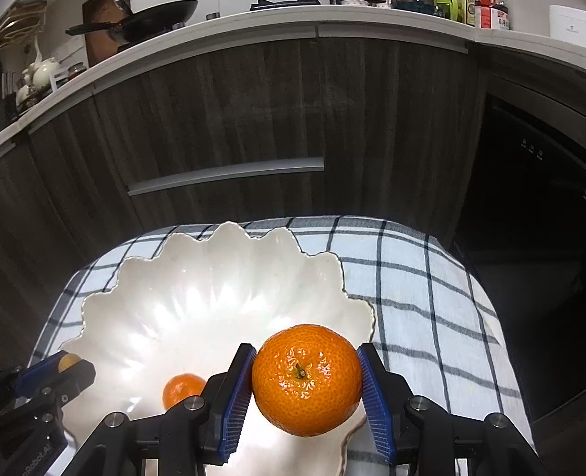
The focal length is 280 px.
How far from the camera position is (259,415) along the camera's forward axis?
191 millimetres

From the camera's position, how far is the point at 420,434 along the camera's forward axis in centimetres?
5.5

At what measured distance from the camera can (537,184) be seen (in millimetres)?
371

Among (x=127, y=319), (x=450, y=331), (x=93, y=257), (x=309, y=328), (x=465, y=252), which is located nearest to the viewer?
(x=309, y=328)

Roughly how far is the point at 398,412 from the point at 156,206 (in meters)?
0.855

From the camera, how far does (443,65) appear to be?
495 mm

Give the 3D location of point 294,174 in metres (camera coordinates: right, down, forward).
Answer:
(0.003, -0.164, 0.714)

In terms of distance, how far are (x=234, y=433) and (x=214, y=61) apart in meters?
0.675

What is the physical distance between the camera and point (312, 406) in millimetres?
79

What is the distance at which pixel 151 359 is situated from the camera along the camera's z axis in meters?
0.239

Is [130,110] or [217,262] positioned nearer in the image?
[217,262]

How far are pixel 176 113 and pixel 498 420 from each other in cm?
75.1

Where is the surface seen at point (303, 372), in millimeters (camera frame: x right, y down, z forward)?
(3, 45, 86)

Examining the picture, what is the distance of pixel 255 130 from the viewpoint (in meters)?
0.644

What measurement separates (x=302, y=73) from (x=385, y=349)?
0.574 metres

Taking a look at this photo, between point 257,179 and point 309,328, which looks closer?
point 309,328

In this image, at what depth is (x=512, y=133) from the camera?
0.420 meters
